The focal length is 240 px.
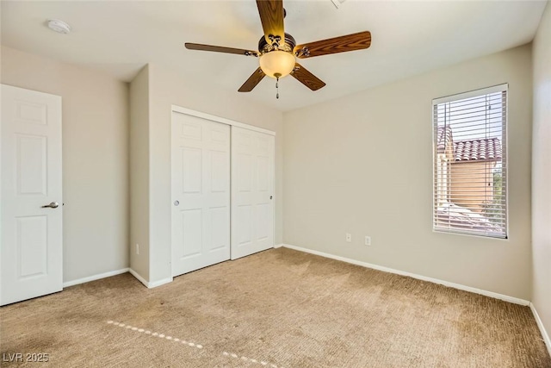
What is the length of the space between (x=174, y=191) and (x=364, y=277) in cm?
258

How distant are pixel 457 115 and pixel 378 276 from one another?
2079 millimetres

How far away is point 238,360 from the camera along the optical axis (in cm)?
160

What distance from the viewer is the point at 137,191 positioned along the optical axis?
9.73 feet

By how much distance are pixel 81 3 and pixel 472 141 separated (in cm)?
372

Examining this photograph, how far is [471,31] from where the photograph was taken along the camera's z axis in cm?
210

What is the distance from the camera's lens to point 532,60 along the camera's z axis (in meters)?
2.23

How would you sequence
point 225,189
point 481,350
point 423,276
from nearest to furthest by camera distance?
point 481,350 < point 423,276 < point 225,189

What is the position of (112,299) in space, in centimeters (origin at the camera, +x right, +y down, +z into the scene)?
(-163, 115, 240)

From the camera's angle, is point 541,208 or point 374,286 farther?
point 374,286

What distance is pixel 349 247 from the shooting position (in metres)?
3.54

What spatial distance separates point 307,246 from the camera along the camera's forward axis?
13.3 feet

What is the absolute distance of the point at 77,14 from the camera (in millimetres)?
1910

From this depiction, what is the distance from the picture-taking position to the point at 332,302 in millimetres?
2387

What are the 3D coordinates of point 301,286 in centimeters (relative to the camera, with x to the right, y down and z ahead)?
(30, 116, 273)

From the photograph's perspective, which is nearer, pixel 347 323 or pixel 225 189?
pixel 347 323

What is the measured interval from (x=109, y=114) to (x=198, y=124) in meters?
1.07

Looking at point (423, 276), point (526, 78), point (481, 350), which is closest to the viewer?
point (481, 350)

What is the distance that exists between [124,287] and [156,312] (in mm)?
783

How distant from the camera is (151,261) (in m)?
2.71

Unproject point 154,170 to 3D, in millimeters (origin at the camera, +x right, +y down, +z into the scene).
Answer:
(-1381, -157, 2746)

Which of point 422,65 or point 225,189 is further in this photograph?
point 225,189

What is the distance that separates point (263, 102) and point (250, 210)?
1.77 meters
